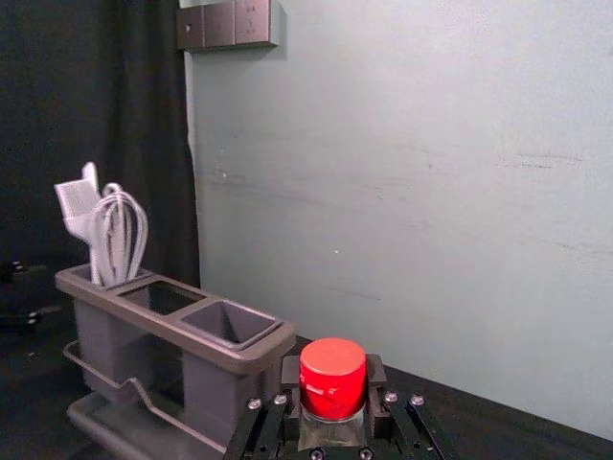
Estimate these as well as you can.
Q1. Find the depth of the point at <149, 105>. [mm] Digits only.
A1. 875

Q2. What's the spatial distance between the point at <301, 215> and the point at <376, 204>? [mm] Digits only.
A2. 180

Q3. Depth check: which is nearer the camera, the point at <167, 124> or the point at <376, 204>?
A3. point at <376, 204>

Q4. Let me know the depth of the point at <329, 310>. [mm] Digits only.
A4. 875

